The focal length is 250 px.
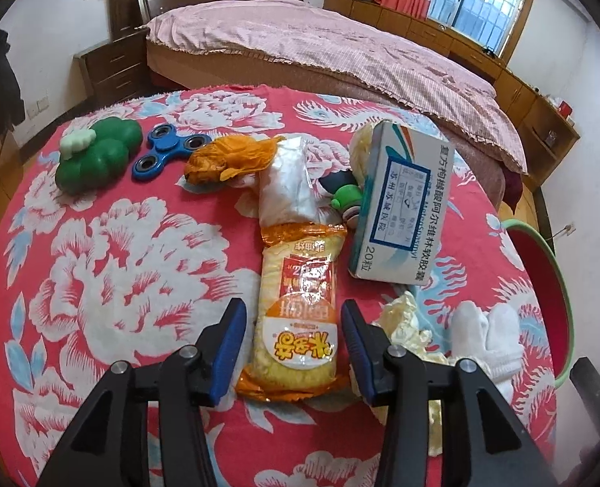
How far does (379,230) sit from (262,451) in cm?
13.1

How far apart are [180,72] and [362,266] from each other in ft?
4.454

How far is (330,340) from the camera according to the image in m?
0.105

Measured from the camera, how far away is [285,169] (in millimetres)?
146

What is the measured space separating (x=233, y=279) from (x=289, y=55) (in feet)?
2.710

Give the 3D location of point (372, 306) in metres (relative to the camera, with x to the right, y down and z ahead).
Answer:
(0.043, 0.037, 0.139)

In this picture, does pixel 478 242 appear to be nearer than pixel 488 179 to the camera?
Yes

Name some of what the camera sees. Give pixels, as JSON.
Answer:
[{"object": "window", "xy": [476, 11]}]

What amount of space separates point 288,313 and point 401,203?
0.081 m

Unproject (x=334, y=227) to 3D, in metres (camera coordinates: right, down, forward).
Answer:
(0.021, -0.010, 0.148)

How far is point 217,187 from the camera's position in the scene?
169 mm

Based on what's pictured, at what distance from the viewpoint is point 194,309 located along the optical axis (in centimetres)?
12.3

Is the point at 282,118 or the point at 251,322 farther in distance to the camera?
the point at 282,118

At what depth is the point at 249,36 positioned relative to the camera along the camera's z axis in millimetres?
703

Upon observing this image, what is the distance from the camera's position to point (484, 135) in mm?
486

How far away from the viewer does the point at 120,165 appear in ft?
0.507

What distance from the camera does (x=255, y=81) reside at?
2.484ft

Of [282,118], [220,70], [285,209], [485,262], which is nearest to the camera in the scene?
[285,209]
